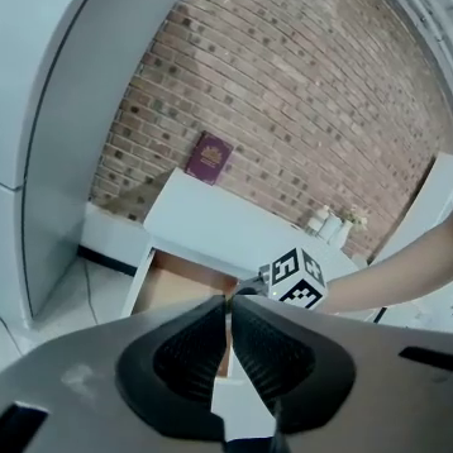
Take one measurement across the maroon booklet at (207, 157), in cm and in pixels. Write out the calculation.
Actual span ≈ 16.3 cm
Edges: (193, 150), (223, 165)
Span in pixels = √((223 − 193)² + (165 − 150)²) = 34 px
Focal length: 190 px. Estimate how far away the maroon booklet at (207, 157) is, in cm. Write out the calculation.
Distance = focal length × actual span / span in pixels = 190 × 16.3 / 34 = 91.1 cm
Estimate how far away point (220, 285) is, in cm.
61.7
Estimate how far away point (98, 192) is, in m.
0.910
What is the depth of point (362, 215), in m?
1.068
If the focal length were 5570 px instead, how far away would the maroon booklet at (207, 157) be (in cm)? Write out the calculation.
Distance = focal length × actual span / span in pixels = 5570 × 16.3 / 34 = 2670.3 cm
